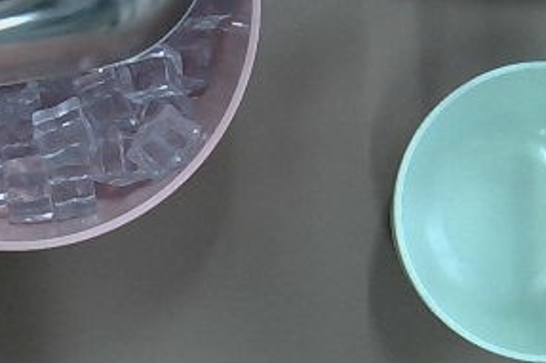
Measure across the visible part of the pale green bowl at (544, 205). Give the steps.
Actual size ≈ 13.5 cm
Opposite edges: (544, 63), (544, 362)
Size in the image = 362 - 63 = 299 px
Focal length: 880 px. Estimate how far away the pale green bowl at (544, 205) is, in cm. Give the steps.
Distance = focal length · actual size / size in the image = 880 · 13.5 / 299 = 39.7 cm
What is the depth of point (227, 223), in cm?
44.5
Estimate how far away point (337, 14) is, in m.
0.45
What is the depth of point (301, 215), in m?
0.45
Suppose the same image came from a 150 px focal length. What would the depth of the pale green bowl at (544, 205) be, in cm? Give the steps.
Distance = focal length · actual size / size in the image = 150 · 13.5 / 299 = 6.8 cm
